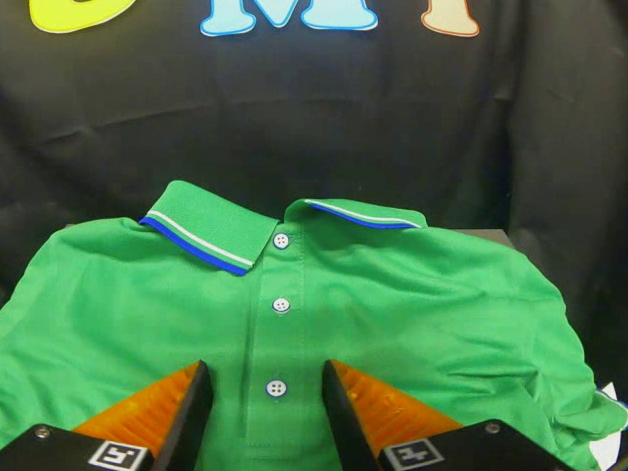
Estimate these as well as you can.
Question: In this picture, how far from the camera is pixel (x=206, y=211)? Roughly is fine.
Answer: Somewhere near 20 cm.

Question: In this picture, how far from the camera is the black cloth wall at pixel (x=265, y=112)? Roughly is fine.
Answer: Somewhere near 64 cm.

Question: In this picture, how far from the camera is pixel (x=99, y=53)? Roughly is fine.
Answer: Somewhere near 46 cm.

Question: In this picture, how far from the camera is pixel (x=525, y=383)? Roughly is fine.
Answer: Somewhere near 14 cm.

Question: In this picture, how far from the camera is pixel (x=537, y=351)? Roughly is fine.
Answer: Somewhere near 15 cm.

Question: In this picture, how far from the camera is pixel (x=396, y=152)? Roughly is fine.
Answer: Somewhere near 74 cm.

